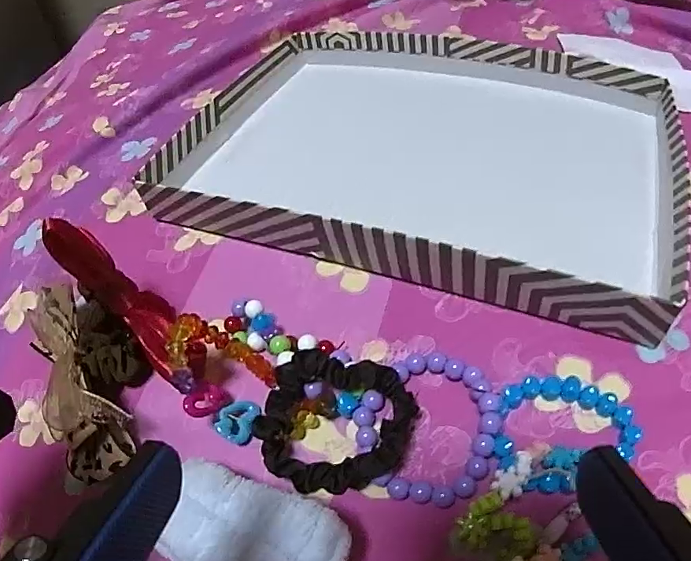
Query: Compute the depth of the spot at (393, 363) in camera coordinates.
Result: around 22.0 centimeters
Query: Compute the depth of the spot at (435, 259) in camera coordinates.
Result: around 22.1 centimeters
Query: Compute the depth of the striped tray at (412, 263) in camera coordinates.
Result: around 23.1 centimeters
